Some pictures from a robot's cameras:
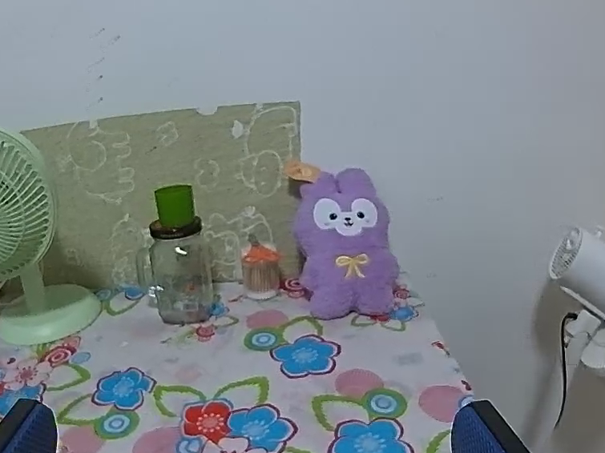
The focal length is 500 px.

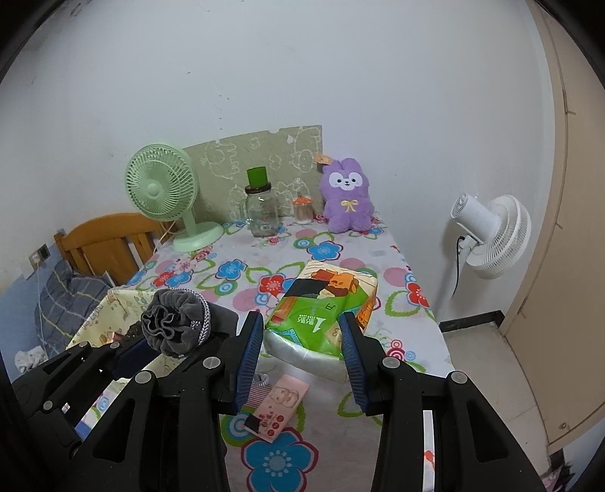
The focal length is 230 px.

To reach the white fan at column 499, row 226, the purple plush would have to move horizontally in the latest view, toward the right.
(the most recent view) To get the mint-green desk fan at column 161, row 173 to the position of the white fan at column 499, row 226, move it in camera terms 936 mm to the right, 107 mm down and 48 mm forward.
